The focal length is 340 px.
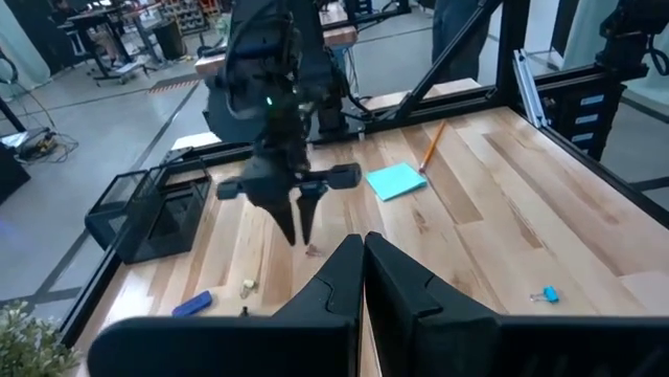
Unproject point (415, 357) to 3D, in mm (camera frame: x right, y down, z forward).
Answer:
(14, 30, 61)

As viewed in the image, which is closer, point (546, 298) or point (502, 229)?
point (546, 298)

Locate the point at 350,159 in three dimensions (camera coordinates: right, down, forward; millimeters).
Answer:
(26, -59, 637)

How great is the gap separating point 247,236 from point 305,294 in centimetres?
47.1

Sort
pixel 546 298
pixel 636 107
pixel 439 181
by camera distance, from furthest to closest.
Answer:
pixel 636 107
pixel 439 181
pixel 546 298

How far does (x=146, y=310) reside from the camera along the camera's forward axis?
434mm

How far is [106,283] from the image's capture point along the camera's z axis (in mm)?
481

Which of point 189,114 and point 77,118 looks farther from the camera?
point 77,118

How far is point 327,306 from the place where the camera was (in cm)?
6.1

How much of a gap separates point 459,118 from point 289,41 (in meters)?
0.476

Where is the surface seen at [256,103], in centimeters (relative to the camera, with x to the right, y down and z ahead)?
(-7.3, -8.1, 31.0)

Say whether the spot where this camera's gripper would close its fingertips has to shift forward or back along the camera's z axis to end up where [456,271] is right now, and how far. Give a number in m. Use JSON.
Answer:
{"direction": "forward", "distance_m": 0.286}

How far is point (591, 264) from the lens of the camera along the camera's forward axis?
1.215ft

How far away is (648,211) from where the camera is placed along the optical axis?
41.3 centimetres

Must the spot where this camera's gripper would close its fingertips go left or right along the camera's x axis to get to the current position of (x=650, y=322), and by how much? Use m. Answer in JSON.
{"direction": "right", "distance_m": 0.023}

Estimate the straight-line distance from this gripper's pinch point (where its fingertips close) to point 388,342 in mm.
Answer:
35

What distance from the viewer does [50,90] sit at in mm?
4801

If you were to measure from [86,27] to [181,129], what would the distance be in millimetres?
3082

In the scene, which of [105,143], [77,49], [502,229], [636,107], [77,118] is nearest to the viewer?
[502,229]

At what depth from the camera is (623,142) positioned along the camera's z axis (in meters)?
1.904

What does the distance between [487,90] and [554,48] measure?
3230mm

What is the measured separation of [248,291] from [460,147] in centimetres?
42.7

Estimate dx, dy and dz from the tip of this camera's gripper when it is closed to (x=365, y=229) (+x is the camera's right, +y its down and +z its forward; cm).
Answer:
(3.0, 3.5, 37.0)

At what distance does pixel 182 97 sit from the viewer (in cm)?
383.2

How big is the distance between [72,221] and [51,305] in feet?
2.556

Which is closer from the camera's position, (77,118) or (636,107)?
(636,107)

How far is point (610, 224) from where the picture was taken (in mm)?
407
